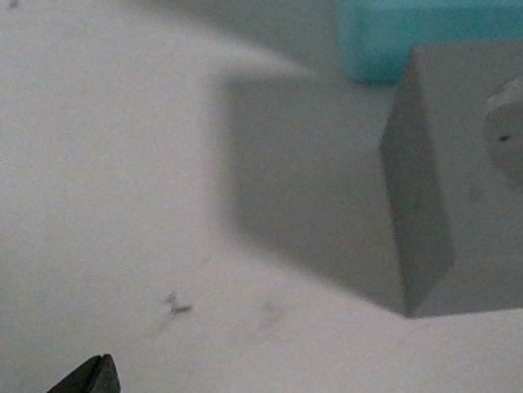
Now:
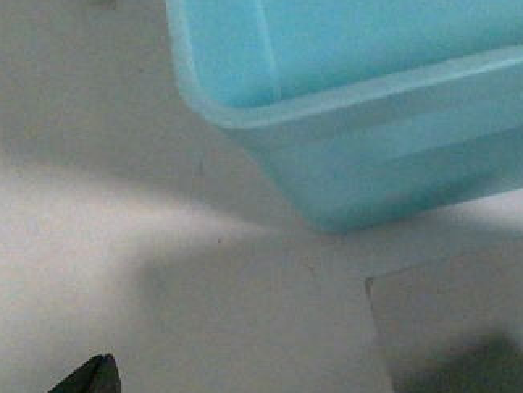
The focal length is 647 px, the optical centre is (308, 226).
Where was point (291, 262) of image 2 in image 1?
[329, 96]
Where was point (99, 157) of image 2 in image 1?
[206, 10]
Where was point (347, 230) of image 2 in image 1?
[368, 83]
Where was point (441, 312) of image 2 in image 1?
[448, 62]
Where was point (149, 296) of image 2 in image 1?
[231, 98]
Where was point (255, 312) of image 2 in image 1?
[302, 120]
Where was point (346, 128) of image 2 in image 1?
out of view
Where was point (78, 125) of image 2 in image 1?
out of view
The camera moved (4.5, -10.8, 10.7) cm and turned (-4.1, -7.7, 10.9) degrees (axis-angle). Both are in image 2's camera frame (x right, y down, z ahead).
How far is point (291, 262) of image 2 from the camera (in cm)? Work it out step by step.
In image 1: (329, 96)
Lens distortion: small
With the camera's turn undone = (329, 96) rotated by (4.1, 7.7, -10.9) degrees = (387, 35)
Parallax in y = 35 - 262 = -227 px
Pixels from centre = 35 - 226 = -191 px
Depth = (focal length * move down - pixels from centre * move ahead) / parallax = (647 * (-10.8) - (-191) * 10.7) / (-227) = (-6987.6 - (-2043.7)) / (-227) = -4943.9 / (-227) = 21.8 cm
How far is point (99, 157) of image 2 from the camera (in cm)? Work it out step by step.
In image 1: (206, 10)
Lens distortion: small
With the camera's turn undone = (206, 10) rotated by (4.1, 7.7, -10.9) degrees = (248, -23)
Parallax in y = -23 - 157 = -180 px
Pixels from centre = -23 - 226 = -249 px
Depth = (focal length * move down - pixels from centre * move ahead) / parallax = (647 * (-10.8) - (-249) * 10.7) / (-180) = (-6987.6 - (-2664.3)) / (-180) = -4323.3 / (-180) = 24.0 cm
